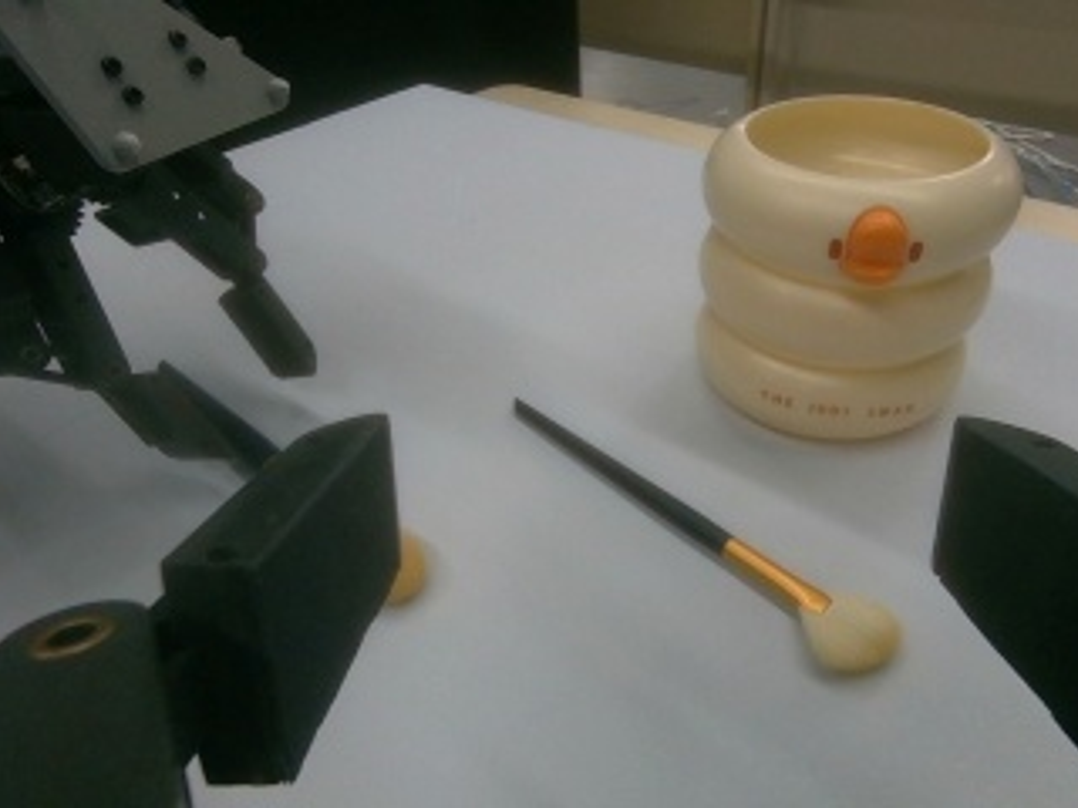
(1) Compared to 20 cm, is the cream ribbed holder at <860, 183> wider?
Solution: no
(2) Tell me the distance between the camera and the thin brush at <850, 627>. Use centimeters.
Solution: 20.0 cm
